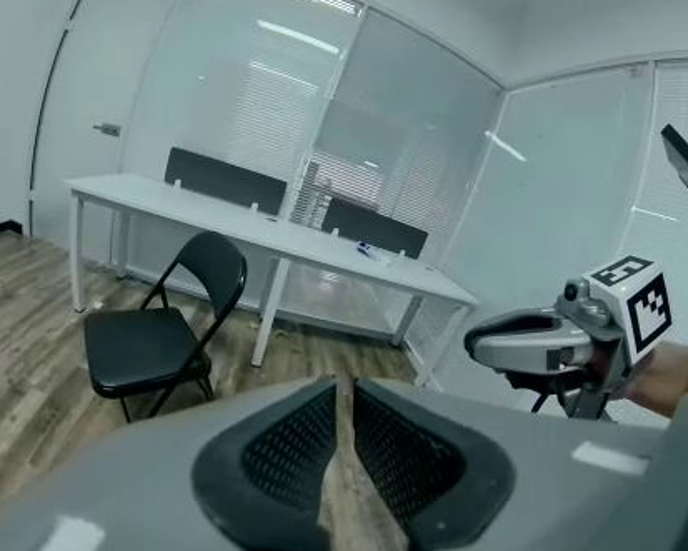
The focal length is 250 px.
- pixel (x=195, y=173) vs pixel (x=387, y=363) farther: pixel (x=387, y=363)
- farther one between pixel (x=387, y=290) and pixel (x=310, y=175): pixel (x=387, y=290)
- viewer distance to pixel (x=493, y=135): 5 feet
- pixel (x=302, y=268)–pixel (x=493, y=135) distance: 6 feet
- depth at pixel (x=302, y=268): 6 feet
- pixel (x=528, y=282) camera distance: 4 feet
- true distance pixel (x=195, y=173) to pixel (x=528, y=282): 7 feet
